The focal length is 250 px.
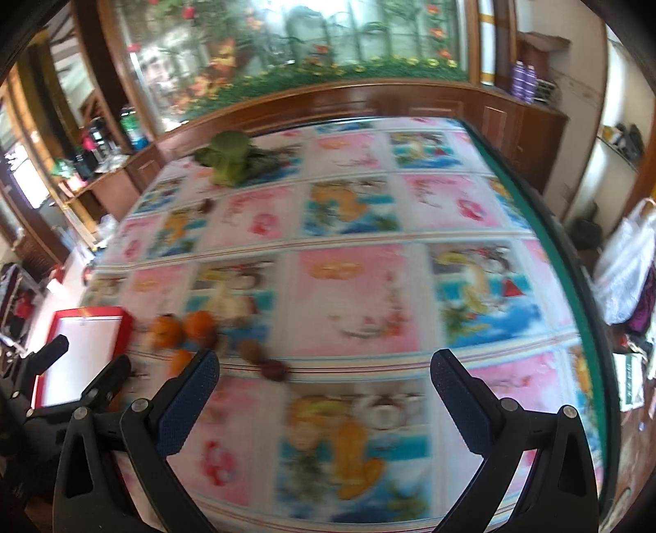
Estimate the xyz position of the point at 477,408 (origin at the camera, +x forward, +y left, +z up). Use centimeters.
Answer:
(6.5, -5.0, -4.3)

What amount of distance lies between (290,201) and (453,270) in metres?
0.243

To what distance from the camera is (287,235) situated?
0.317 meters

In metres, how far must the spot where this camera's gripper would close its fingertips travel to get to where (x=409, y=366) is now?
0.108

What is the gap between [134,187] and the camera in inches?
44.69

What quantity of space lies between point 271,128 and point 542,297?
131.0 centimetres

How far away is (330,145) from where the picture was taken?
0.442 meters

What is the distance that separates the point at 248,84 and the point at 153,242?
1076 mm

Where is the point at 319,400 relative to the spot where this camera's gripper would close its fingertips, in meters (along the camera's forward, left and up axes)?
(0.067, 0.006, -0.068)

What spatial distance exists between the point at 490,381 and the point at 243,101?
1392 mm

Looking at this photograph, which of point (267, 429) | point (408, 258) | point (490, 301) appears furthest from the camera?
point (408, 258)

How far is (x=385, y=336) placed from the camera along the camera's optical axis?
22.1 centimetres

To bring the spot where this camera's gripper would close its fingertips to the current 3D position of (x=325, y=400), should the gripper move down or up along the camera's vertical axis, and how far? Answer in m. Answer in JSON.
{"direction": "down", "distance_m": 0.067}

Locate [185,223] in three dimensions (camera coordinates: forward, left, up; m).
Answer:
(0.388, 0.246, 0.095)

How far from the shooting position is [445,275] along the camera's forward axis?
9.70 inches

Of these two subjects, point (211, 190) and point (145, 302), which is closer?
point (145, 302)

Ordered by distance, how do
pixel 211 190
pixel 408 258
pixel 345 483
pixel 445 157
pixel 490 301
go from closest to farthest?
1. pixel 345 483
2. pixel 490 301
3. pixel 408 258
4. pixel 445 157
5. pixel 211 190

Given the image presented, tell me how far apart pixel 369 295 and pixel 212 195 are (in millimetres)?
351

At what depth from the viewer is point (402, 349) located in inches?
8.29

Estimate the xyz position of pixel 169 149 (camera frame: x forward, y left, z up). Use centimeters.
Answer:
(113.1, 91.1, 74.3)

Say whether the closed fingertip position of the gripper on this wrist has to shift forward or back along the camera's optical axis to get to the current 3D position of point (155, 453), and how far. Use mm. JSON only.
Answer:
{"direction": "back", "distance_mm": 87}

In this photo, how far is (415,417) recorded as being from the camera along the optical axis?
17.3 cm

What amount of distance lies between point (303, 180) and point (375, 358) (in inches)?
11.99

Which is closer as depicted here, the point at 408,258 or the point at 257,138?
the point at 408,258

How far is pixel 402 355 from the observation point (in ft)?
0.681

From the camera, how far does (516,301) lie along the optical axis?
211mm

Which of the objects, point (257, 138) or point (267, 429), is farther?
point (257, 138)
